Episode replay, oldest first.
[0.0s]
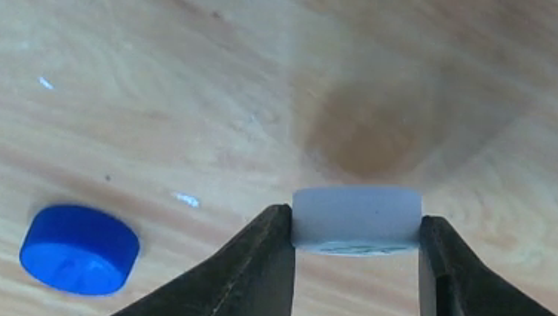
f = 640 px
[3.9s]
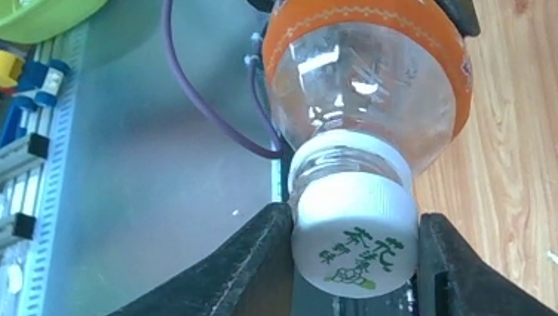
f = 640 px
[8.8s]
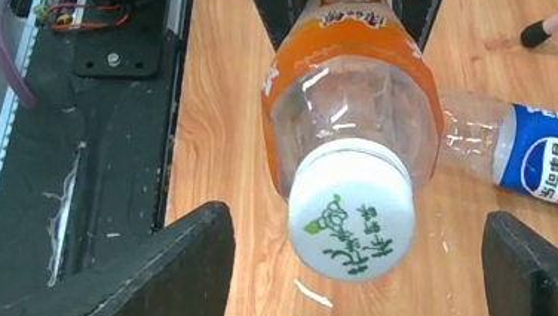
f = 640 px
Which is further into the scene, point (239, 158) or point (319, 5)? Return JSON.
{"result": "point (239, 158)"}

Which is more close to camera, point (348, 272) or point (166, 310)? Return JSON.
{"result": "point (166, 310)"}

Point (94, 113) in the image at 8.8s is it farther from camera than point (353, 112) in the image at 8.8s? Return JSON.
{"result": true}

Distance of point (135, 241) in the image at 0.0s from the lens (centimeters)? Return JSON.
{"result_cm": 19.4}

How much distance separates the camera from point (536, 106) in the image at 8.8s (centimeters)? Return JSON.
{"result_cm": 53.1}

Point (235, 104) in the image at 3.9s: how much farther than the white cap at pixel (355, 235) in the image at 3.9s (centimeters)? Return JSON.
{"result_cm": 52.6}

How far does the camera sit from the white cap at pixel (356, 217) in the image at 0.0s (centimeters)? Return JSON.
{"result_cm": 13.8}

